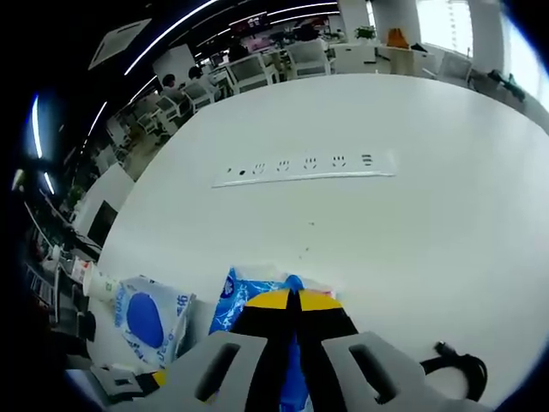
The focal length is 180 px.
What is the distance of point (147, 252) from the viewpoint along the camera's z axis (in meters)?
0.251

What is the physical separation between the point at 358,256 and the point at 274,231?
10.0cm

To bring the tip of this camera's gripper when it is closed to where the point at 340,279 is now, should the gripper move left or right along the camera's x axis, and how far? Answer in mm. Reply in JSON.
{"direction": "right", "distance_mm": 37}

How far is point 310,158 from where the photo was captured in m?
0.274

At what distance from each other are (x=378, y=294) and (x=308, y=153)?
0.227 metres

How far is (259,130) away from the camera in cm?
38.0

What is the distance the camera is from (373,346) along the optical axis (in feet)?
0.158

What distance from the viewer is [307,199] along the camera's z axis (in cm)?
22.7

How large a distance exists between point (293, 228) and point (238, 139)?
28.1 cm

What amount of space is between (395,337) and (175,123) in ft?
12.011

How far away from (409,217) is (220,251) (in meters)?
0.232

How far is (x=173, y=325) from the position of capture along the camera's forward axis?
0.134m

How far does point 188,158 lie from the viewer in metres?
0.415

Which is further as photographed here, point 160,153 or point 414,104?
point 160,153

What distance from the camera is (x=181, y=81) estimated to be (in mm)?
2142

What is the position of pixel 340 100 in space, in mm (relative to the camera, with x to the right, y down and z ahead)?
(129, -273, 389)

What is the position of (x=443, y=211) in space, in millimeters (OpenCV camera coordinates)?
(187, 3, 162)

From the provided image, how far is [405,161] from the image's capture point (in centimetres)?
22.2

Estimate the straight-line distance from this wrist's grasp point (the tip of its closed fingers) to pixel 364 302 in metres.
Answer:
0.066

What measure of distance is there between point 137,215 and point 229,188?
0.297m

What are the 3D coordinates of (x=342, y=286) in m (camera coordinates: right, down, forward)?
(0.049, 0.073, 0.155)

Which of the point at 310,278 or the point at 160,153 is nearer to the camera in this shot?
the point at 310,278

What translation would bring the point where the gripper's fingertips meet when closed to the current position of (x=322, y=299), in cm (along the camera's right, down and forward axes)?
(0.7, -0.4, -3.6)

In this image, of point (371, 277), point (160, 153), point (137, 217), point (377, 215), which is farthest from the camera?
point (160, 153)

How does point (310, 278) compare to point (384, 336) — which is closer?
point (384, 336)

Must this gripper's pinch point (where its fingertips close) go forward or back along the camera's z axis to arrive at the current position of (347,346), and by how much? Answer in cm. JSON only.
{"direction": "back", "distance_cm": 7.7}

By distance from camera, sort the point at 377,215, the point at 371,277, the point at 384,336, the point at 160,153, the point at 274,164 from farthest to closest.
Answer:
the point at 160,153
the point at 274,164
the point at 377,215
the point at 371,277
the point at 384,336
